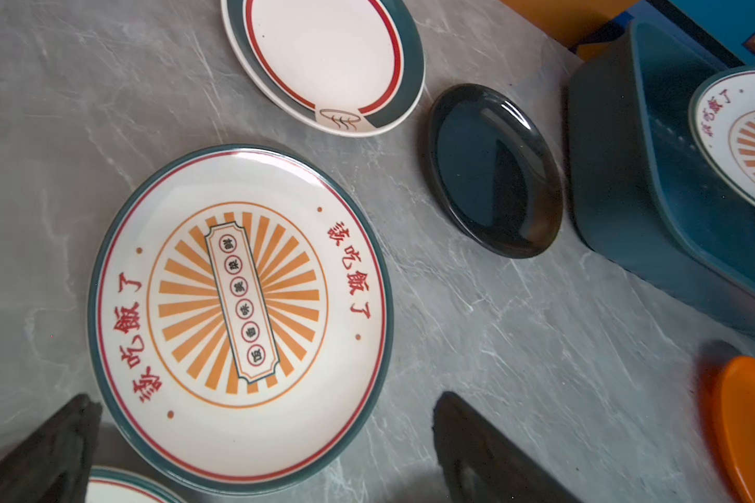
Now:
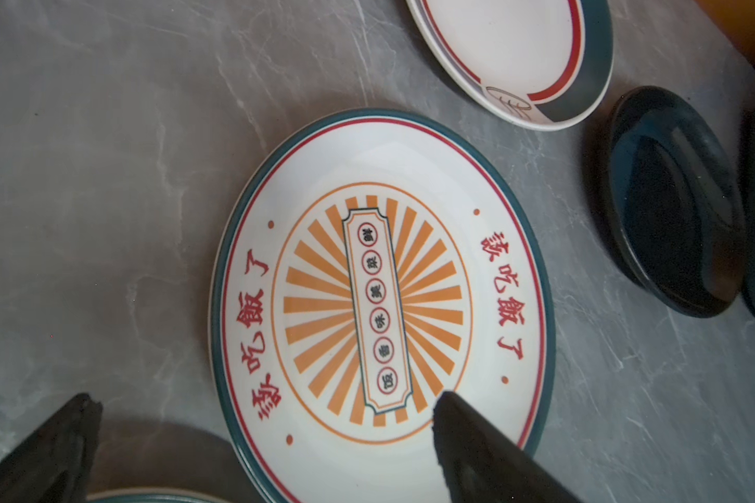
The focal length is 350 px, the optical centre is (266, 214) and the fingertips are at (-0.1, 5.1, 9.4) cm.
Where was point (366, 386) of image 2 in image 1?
[237, 362]
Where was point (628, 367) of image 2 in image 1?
[478, 309]
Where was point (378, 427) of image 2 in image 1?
[251, 393]
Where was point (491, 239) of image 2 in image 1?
[335, 228]
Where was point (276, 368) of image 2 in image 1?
[155, 361]
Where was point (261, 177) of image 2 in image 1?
[124, 214]
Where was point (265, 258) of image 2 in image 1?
[138, 277]
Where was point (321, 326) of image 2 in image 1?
[194, 322]
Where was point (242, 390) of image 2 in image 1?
[123, 382]
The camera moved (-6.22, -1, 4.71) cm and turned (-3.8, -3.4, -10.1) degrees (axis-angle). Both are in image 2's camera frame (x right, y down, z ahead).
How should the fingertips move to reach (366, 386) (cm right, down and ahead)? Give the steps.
Same point in image 1: (237, 362)
Lens distortion: small
Without the rotation = (237, 362) rotated by (3.8, 3.4, 10.1) degrees = (235, 329)
Disparity in x = 235 - 366 = -131 px
Pixels from centre = 235 - 266 = -31 px
Depth = (focal length * move right - pixels from centre * move ahead) / disparity = (350 * (-6.22) - (-31) * 4.71) / (-131) = (-2177 - (-146.01)) / (-131) = -2030.99 / (-131) = 15.5 cm
Right of the camera: about 4.4 cm
Down from the camera: about 7.1 cm
Offset = (right, down, depth) - fingertips = (4.4, 7.1, 15.5) - (-0.1, 5.1, 9.4) = (4.5, 2.0, 6.1) cm
Between the fingers? no
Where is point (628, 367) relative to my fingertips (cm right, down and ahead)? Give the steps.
Same point in image 1: (478, 309)
Lens distortion: small
Without the rotation = (478, 309) rotated by (3.8, 3.4, 10.1) degrees = (484, 326)
Disparity in x = 484 - 628 = -144 px
Pixels from centre = 484 - 266 = 218 px
Depth = (focal length * move right - pixels from centre * move ahead) / disparity = (350 * (-6.22) - 218 * 4.71) / (-144) = (-2177 - 1026.78) / (-144) = -3203.78 / (-144) = 22.2 cm
Right of the camera: about 23.0 cm
Down from the camera: about 9.2 cm
Offset = (right, down, depth) - fingertips = (23.0, 9.2, 22.2) - (-0.1, 5.1, 9.4) = (23.1, 4.1, 12.8) cm
Between the fingers? no
